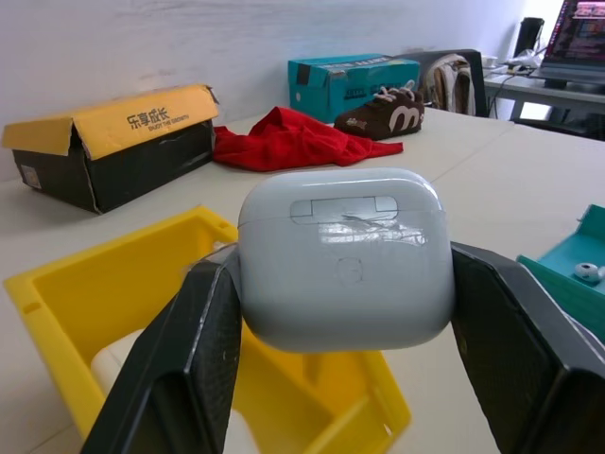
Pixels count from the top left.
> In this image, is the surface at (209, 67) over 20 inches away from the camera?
yes
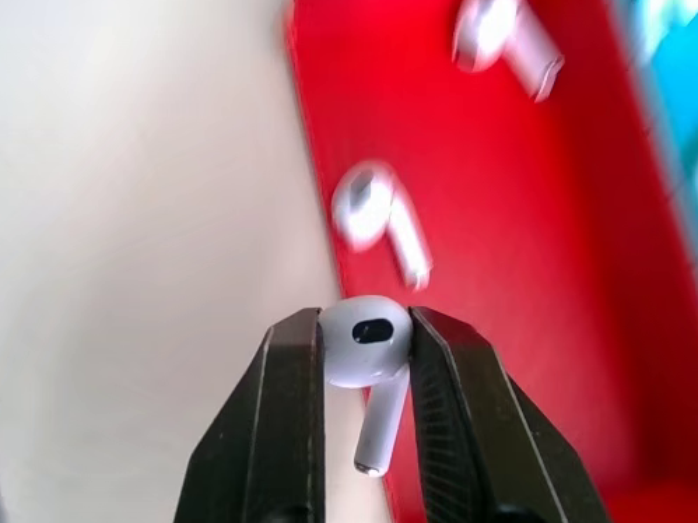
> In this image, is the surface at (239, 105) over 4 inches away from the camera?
yes
